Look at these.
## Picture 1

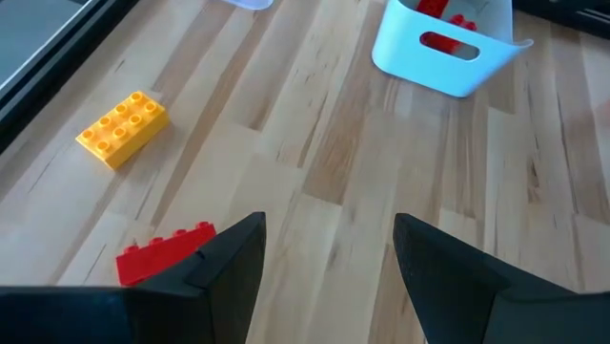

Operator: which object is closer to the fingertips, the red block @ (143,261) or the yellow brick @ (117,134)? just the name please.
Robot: red block
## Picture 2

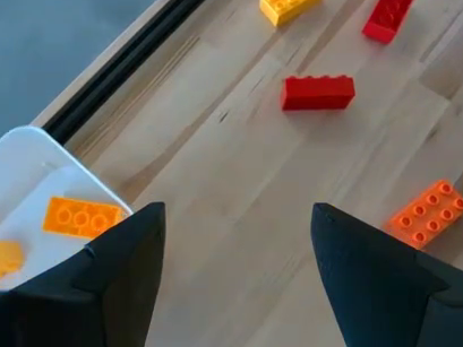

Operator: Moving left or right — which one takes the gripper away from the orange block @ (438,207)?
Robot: left
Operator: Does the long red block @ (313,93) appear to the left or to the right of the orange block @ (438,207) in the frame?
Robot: left
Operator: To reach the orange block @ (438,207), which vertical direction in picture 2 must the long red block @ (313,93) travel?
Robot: down
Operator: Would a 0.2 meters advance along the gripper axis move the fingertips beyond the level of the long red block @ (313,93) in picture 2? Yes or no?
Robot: No.
